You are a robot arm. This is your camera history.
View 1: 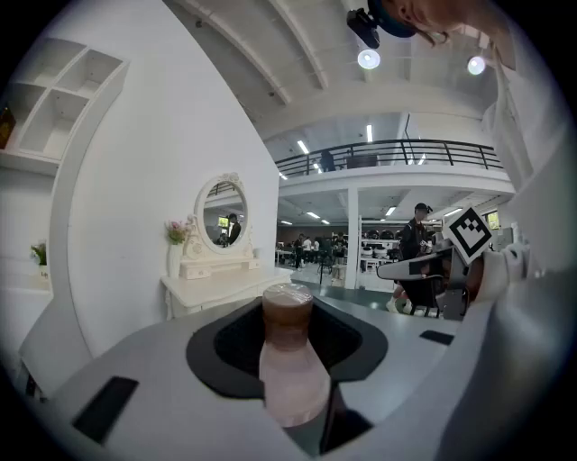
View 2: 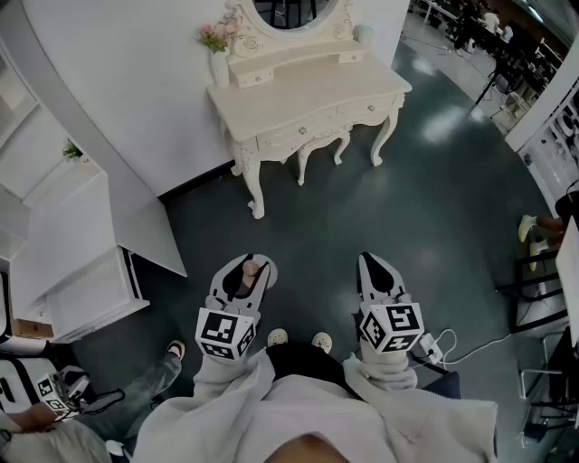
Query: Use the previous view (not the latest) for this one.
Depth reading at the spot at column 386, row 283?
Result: Depth: 2.87 m.
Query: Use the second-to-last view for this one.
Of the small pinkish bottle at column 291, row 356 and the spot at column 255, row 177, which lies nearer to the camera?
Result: I'd say the small pinkish bottle at column 291, row 356.
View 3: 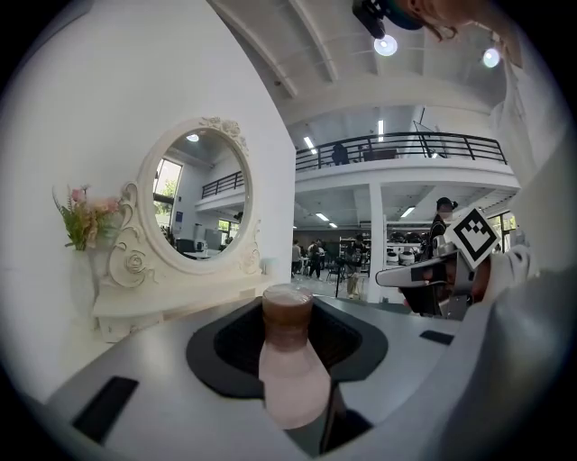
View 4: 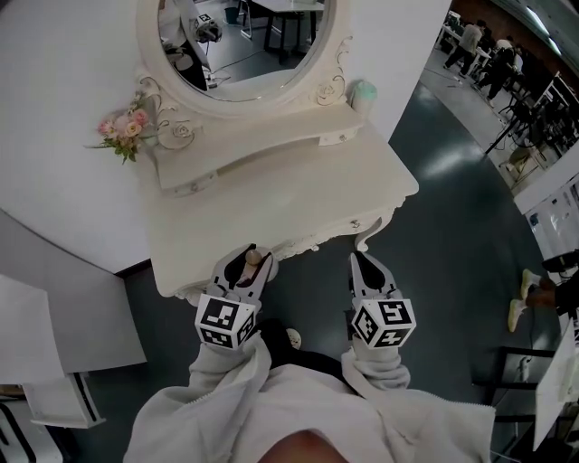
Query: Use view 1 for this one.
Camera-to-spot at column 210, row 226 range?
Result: 0.97 m, roughly.
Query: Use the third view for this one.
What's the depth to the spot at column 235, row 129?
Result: I'd say 0.55 m.
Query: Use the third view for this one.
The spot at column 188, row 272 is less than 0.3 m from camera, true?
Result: No
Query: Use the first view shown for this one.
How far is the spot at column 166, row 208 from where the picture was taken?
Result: I'd estimate 0.66 m.
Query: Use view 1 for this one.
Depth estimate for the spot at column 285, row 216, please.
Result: About 5.66 m.
